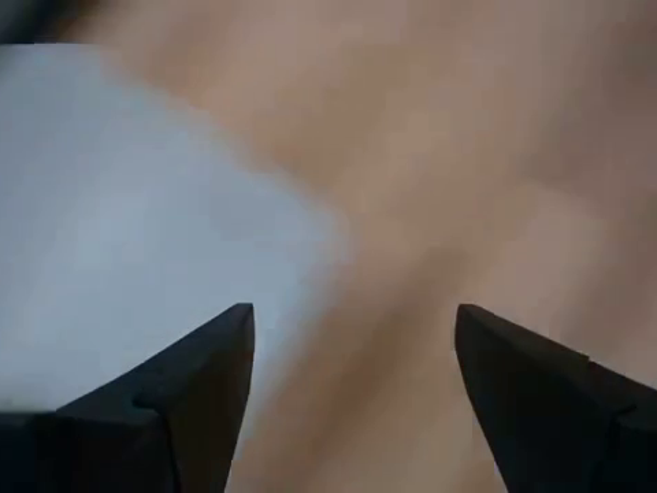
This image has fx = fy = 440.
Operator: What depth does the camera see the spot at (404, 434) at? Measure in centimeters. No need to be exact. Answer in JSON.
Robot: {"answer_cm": 19}
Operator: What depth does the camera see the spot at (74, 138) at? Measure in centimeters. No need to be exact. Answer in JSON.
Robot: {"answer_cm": 23}
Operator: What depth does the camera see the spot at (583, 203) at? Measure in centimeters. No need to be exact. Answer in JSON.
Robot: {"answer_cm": 21}
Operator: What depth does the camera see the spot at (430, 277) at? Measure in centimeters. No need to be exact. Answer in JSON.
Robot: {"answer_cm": 20}
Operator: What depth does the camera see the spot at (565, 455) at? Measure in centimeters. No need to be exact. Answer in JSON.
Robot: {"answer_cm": 7}
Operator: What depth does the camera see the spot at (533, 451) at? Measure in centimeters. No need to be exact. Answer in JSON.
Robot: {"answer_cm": 8}
